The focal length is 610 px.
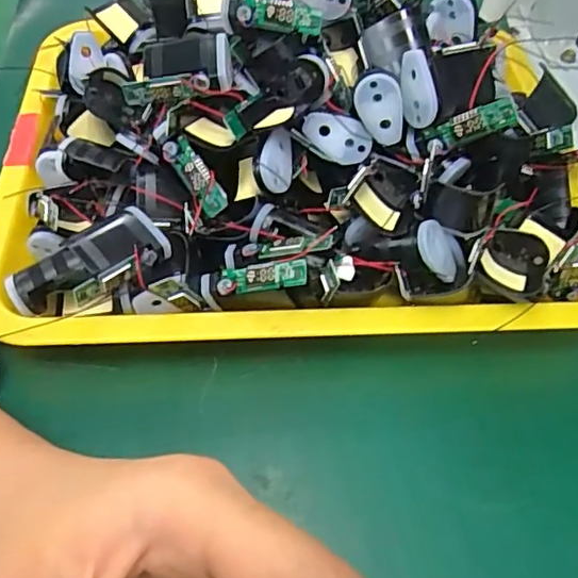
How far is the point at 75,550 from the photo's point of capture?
134 millimetres

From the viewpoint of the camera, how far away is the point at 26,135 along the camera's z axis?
0.35 meters

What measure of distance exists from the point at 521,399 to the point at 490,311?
49 millimetres

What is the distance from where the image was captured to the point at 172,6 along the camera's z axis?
369 mm

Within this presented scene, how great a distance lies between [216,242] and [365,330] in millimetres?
84

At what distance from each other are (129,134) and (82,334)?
119mm

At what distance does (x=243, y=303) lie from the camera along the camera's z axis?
28.7 cm

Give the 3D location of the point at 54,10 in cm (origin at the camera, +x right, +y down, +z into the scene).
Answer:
(-19.1, -22.7, 48.0)

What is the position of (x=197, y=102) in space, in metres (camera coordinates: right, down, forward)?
(-0.044, -0.089, 0.286)

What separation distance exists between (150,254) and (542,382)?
204mm

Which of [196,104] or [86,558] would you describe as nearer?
[86,558]

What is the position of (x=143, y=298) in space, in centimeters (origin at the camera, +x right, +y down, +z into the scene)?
(-7.2, 0.5, 29.8)

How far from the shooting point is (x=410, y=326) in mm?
287

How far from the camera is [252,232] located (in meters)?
0.29

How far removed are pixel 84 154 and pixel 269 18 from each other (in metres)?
0.12

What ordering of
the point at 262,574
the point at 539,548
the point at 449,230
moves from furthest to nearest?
the point at 449,230 → the point at 539,548 → the point at 262,574

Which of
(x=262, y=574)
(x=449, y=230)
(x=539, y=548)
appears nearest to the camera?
(x=262, y=574)

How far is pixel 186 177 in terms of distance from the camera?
292 mm

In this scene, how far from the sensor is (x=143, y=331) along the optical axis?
10.92 inches

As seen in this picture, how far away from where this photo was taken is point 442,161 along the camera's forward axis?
30.2 centimetres

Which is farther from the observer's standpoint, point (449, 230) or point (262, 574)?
point (449, 230)

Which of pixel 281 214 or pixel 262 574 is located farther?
pixel 281 214

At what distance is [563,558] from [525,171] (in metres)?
0.19
